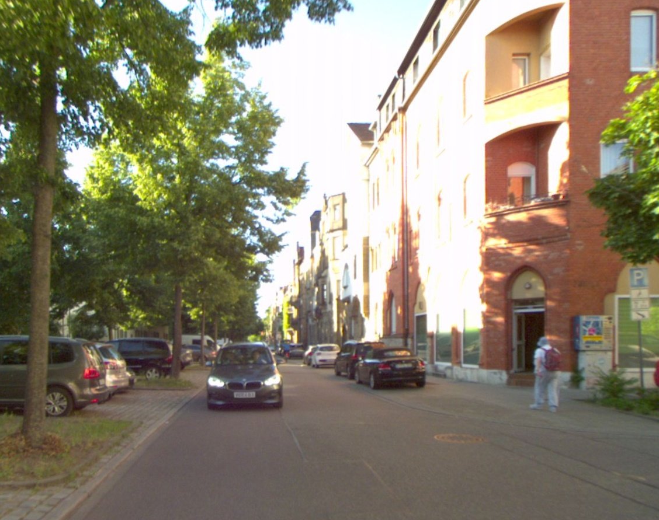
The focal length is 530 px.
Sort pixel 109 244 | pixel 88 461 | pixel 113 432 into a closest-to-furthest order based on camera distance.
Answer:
pixel 88 461, pixel 113 432, pixel 109 244

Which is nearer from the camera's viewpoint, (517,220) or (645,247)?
(645,247)

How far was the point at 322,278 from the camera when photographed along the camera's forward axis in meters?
55.5

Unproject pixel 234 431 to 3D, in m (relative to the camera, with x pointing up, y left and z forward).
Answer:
(-3.17, 1.80, 9.42)

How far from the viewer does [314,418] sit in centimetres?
1131

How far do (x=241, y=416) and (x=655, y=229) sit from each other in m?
10.2

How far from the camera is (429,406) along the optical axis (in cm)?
1394

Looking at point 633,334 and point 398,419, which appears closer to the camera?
point 398,419

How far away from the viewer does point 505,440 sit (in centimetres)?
949

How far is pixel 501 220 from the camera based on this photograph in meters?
18.7

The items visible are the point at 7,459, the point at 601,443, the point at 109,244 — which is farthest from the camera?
the point at 109,244

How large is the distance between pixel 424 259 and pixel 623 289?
356 inches

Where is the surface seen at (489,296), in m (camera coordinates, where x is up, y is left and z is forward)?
(-1.30, -5.06, 18.58)

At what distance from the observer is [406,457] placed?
763cm

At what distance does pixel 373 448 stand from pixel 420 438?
57.0 inches

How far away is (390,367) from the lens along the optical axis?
1718 cm

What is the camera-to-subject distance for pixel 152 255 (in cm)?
1664

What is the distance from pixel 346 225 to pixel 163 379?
32982mm

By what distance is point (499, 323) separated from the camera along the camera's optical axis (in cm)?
1831

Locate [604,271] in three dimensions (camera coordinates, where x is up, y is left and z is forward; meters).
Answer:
(-0.46, -7.89, 17.38)

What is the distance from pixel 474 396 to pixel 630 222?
19.4 feet

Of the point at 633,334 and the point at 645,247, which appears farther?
the point at 633,334

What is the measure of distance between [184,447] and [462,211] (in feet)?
51.7
